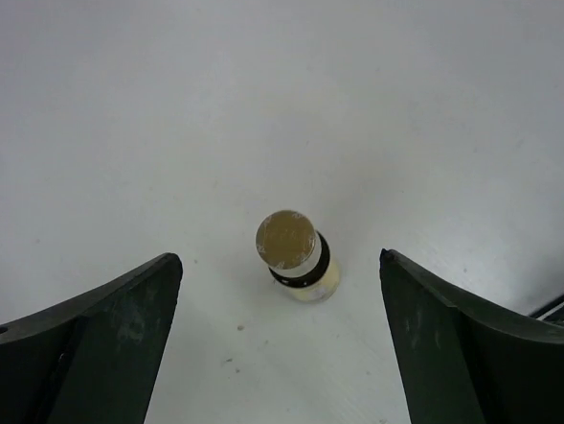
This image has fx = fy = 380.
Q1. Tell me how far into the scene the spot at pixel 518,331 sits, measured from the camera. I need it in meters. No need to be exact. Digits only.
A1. 0.07

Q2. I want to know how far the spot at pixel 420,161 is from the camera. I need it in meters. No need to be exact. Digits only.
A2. 0.33

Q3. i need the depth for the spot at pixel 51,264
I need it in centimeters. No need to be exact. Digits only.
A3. 36

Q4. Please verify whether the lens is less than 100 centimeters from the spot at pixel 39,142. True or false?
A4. true

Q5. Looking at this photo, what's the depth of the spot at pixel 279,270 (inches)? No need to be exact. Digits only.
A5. 7

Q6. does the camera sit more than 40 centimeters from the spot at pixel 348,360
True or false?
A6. false

